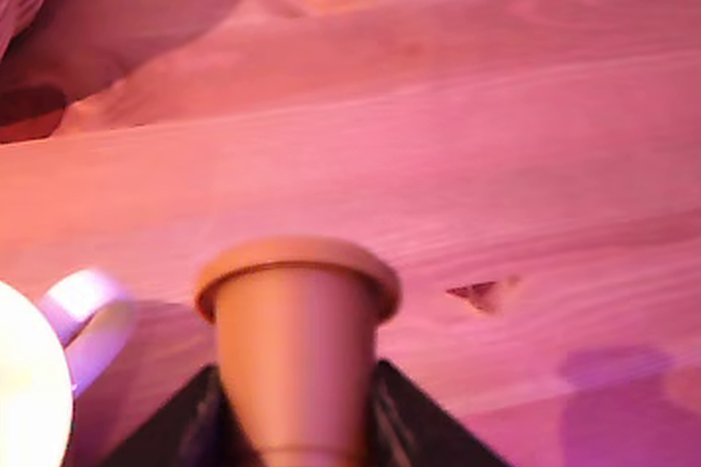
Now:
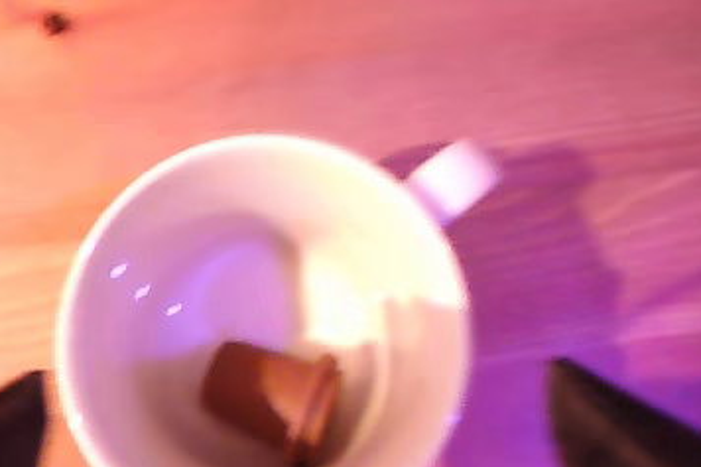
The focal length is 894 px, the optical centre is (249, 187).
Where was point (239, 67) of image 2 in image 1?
out of view
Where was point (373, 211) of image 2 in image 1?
[11, 326]
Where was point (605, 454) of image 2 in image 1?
on the gripper
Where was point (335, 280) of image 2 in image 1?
[26, 423]
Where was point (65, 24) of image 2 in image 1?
out of view
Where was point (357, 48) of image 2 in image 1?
[57, 233]
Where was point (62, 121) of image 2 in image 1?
out of view
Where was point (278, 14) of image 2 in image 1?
out of view
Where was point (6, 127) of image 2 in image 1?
out of view
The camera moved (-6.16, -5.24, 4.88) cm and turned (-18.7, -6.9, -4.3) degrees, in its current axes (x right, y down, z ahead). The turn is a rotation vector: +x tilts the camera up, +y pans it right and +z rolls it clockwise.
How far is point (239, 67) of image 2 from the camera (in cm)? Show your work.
Same point in image 1: out of view, so can't triangulate
Depth ≈ 27.6 cm
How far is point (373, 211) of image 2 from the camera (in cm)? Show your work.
Same point in image 1: (11, 326)
Lens distortion: small
Without the rotation = (11, 326) rotated by (18.7, 6.9, 4.3) degrees = (124, 18)
Disparity in x = 124 - 373 = -249 px
Pixels from centre = 124 - 249 = -125 px
Depth = (focal length · move right - pixels from centre · move ahead) / disparity = (894 · (-6.16) - (-125) · 4.88) / (-249) = (-5507.04 - (-610)) / (-249) = -4897.04 / (-249) = 19.7 cm
